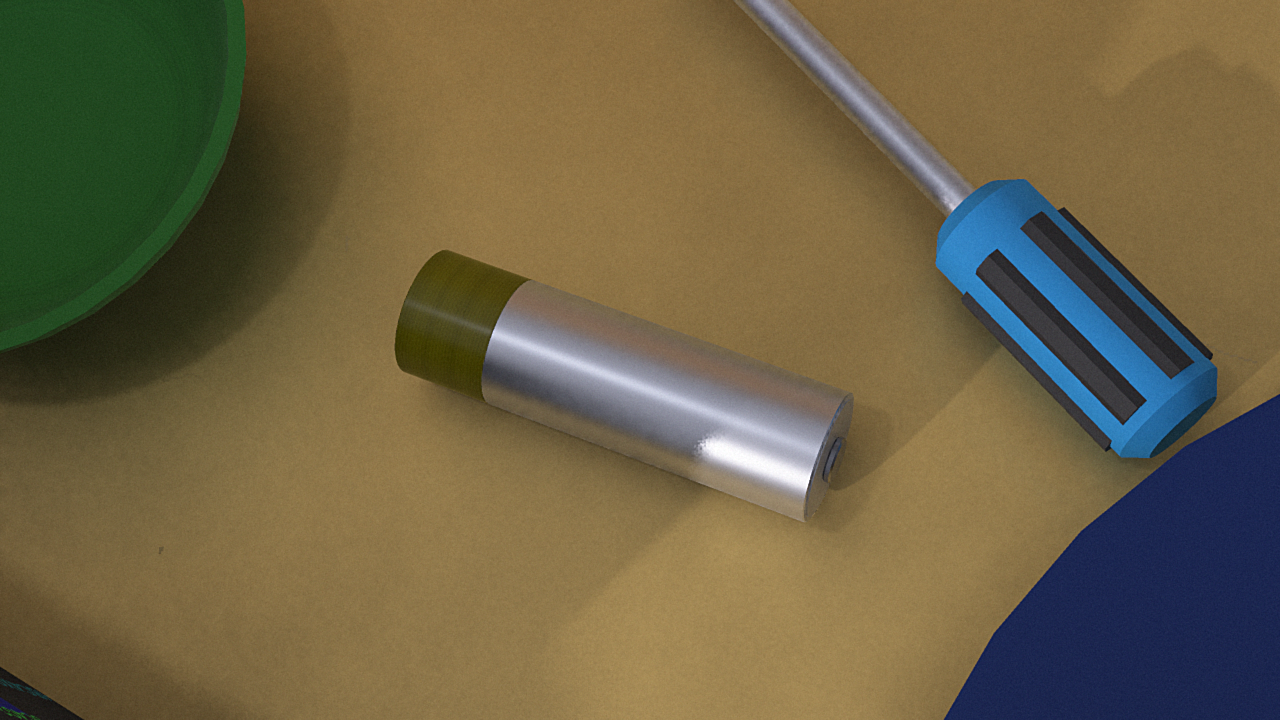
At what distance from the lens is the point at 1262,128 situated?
0.306 metres

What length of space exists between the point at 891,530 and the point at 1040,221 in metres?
0.053

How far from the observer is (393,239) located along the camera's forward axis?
324 millimetres

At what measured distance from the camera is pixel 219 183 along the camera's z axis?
1.092 ft

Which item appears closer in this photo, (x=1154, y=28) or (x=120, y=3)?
(x=1154, y=28)

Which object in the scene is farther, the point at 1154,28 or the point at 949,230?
the point at 1154,28

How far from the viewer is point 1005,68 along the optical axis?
0.317 meters

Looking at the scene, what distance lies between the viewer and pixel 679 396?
285mm

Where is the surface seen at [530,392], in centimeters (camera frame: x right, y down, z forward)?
(-1.7, 0.5, 29.3)

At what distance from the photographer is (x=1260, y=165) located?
30.4cm

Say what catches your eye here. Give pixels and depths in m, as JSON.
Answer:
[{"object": "battery", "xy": [625, 383], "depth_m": 0.288}]

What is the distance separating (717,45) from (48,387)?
0.422 ft

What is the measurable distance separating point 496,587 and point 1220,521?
0.363 feet

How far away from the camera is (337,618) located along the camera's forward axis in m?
0.305

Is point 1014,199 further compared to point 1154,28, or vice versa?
point 1154,28

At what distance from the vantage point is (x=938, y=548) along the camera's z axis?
29.3 cm

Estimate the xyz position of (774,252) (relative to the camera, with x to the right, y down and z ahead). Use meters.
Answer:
(0.022, -0.018, 0.313)

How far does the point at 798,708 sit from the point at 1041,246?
3.10 inches
